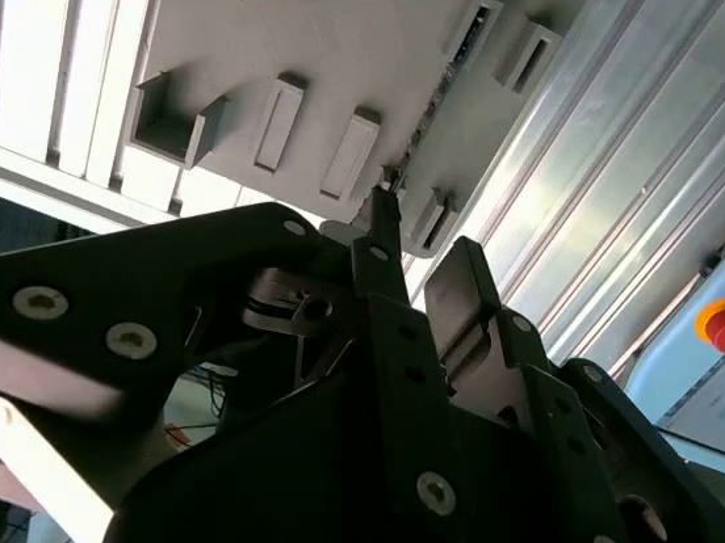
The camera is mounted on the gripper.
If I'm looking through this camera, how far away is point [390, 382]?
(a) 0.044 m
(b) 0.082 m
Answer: b
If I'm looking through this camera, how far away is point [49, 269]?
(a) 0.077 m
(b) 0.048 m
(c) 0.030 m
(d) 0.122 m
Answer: a
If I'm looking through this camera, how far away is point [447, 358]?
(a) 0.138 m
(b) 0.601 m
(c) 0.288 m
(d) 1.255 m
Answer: a
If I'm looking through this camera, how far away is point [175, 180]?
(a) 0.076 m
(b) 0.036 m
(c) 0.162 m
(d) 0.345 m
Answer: d
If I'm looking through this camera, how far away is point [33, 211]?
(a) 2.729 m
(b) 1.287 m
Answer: b
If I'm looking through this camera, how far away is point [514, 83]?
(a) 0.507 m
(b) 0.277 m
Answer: b
